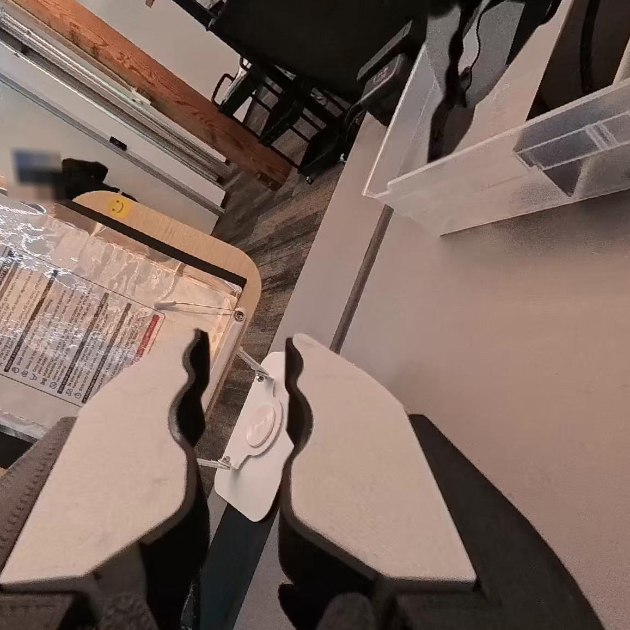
The estimated depth of the spot at (418, 4) from the camera is 28.2 cm.
The camera sees the spot at (507, 407) at a depth of 34.9 cm.
The Euclidean distance from the spot at (539, 484) to the spot at (507, 407) measures 6.2 cm.
Of the two, the spot at (287, 230) and the spot at (539, 484), the farther is the spot at (287, 230).
The camera is separated from the spot at (401, 53) by 66.9 cm.
Along the camera's viewing axis, the spot at (253, 582) is 45.1 cm out.
The photo places the spot at (564, 459) at a depth of 30.1 cm.
